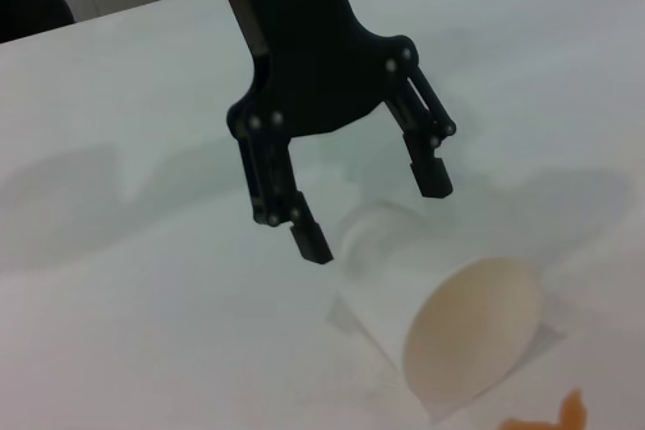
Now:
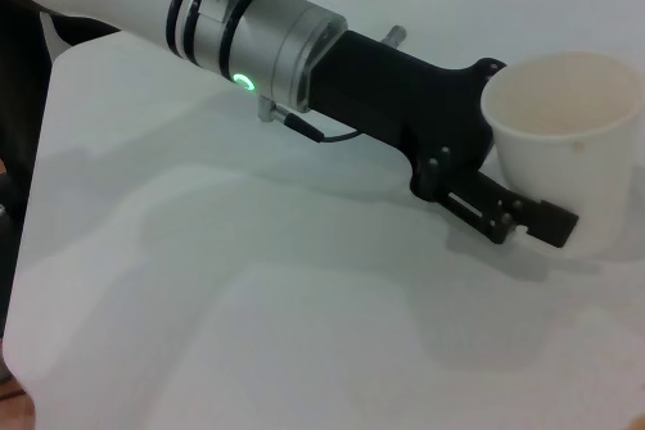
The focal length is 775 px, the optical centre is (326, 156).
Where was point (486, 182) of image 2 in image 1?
moved
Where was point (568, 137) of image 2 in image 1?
moved
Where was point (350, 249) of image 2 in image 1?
[249, 260]
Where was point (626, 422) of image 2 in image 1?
[495, 426]
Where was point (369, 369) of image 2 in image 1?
[260, 377]
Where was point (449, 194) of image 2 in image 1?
moved
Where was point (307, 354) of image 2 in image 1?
[201, 364]
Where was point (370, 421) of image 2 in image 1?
[258, 429]
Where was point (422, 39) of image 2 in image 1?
hidden
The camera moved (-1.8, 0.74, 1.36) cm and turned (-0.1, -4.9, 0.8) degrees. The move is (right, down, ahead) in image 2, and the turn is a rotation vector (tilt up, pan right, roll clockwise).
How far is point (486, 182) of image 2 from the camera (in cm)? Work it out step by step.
Same point in image 1: it moved, so can't triangulate
Estimated depth ≈ 37.8 cm
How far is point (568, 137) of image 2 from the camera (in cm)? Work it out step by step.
Same point in image 1: it moved, so can't triangulate
Estimated depth ≈ 33.9 cm
